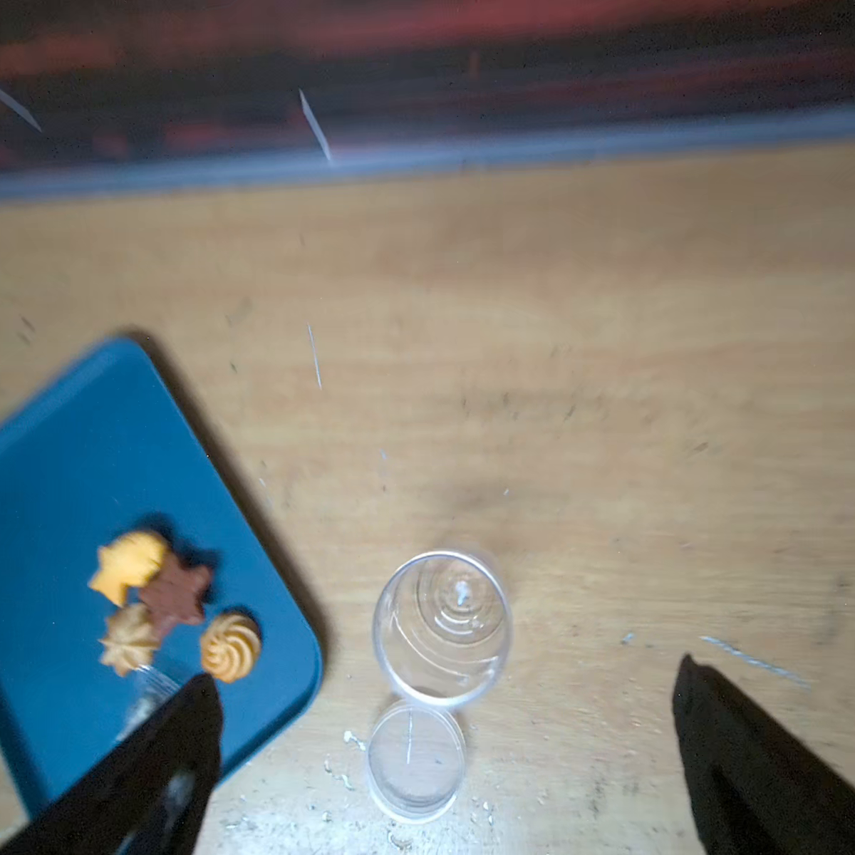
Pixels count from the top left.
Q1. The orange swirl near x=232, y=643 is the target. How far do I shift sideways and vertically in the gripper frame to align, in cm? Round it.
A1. 15 centimeters to the left, 18 centimeters down

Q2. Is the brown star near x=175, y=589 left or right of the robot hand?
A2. left

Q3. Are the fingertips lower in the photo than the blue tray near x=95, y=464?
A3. yes

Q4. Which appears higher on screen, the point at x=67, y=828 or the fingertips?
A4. the fingertips

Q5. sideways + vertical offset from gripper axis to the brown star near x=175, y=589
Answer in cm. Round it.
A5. 19 centimeters to the left, 16 centimeters down

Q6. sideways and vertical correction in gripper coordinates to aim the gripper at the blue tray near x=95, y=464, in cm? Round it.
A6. 28 centimeters to the left, 11 centimeters down

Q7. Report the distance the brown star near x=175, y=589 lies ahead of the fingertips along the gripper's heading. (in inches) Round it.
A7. 7 inches

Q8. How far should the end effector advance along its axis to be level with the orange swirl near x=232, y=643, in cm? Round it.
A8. 17 centimeters

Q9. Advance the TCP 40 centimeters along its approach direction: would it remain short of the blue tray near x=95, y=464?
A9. no

